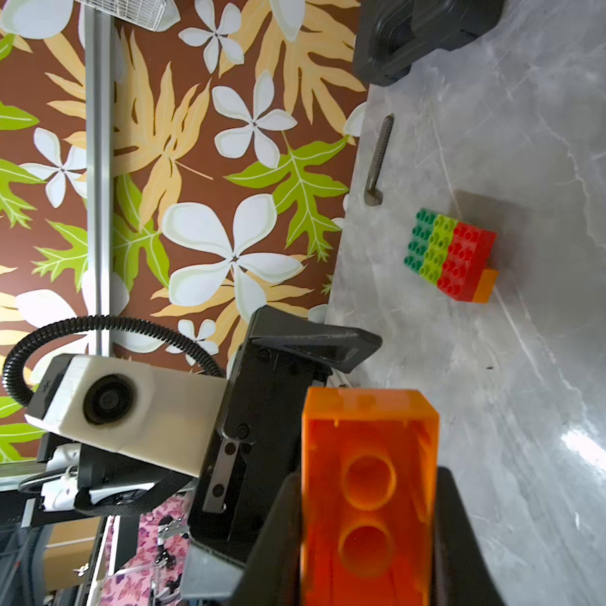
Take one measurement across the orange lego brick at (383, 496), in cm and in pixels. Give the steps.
Real span ~ 3.0 cm
Opposite edges: (302, 496), (434, 497)
Span in the image = sqrt((434 - 302)**2 + (497 - 496)**2) = 132 px
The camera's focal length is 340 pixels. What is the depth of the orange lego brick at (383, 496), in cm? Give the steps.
Depth = focal length * real span / span in the image = 340 * 3.0 / 132 = 7.7 cm
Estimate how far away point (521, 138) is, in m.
0.306
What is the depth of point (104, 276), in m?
0.574
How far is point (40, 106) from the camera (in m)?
0.490
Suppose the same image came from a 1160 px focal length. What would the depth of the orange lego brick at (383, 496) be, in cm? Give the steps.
Depth = focal length * real span / span in the image = 1160 * 3.0 / 132 = 26.4 cm
